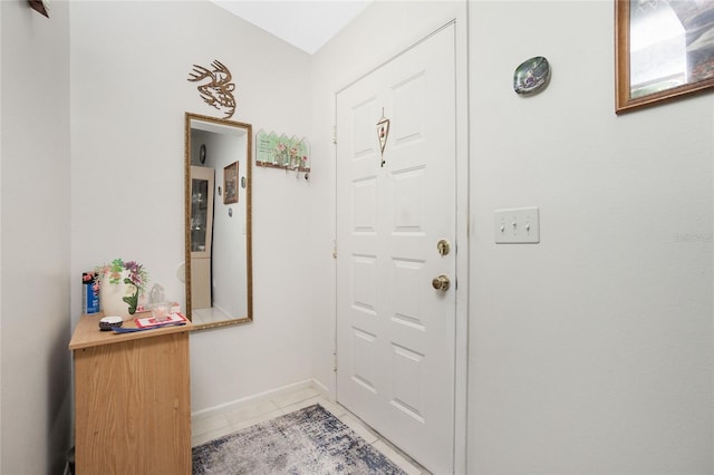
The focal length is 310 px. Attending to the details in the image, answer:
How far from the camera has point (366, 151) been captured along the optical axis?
184 cm

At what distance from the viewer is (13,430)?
0.91 m

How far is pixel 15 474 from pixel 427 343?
1.47 meters

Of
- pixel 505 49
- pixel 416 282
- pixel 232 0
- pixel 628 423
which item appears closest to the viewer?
pixel 628 423

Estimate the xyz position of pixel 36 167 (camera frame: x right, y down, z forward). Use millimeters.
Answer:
(-1150, -250, 1124)

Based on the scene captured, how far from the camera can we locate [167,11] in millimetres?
1788

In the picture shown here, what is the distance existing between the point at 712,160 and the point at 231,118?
2.16m

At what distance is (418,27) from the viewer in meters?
1.53

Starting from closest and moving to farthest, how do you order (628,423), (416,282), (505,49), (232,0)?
(628,423) < (505,49) < (416,282) < (232,0)

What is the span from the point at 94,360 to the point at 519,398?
1.61 metres

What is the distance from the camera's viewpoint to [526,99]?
1165 mm

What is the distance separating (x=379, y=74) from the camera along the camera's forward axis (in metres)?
1.75

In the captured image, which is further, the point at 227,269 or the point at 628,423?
the point at 227,269

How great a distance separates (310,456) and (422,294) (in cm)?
101

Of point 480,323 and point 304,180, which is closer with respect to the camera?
point 480,323

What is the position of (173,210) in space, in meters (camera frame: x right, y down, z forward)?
(-1.06, -0.16, 1.81)

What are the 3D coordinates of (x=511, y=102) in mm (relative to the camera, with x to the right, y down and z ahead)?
(593, -520, 1203)

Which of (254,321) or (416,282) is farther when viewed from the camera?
(254,321)

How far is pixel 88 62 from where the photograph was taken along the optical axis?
5.18ft

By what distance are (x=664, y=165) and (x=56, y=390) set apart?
2.34 m

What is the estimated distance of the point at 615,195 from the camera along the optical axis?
960 mm

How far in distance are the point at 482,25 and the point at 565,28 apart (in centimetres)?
34

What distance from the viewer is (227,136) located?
79.9 inches
